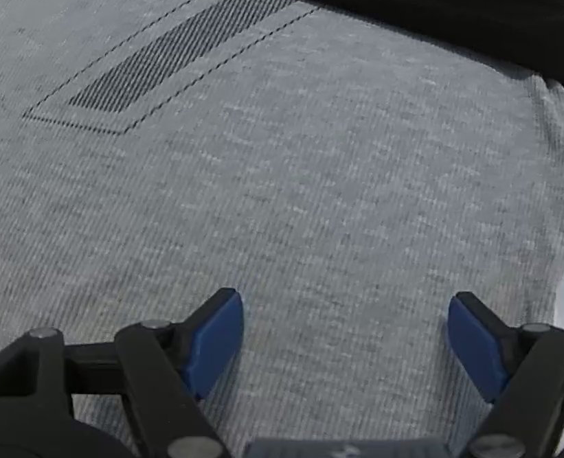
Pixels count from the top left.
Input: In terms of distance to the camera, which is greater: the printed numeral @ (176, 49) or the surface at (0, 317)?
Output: printed numeral @ (176, 49)
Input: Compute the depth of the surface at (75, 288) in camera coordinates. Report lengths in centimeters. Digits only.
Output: 16.6
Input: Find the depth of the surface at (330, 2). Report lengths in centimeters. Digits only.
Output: 22.2
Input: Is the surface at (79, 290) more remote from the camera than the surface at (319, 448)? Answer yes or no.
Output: Yes.
